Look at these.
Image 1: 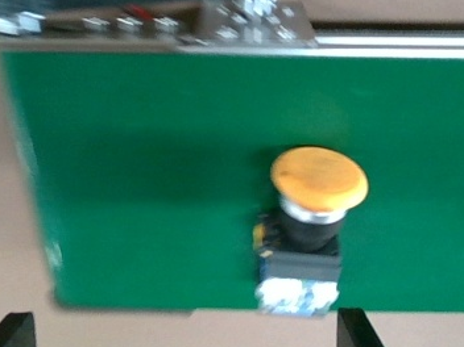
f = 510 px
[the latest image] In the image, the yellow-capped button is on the right.
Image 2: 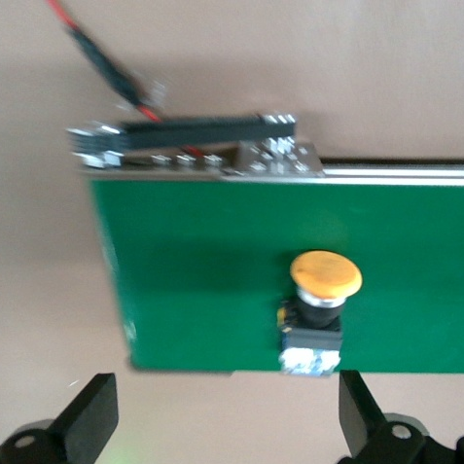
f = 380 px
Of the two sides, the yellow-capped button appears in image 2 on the right.
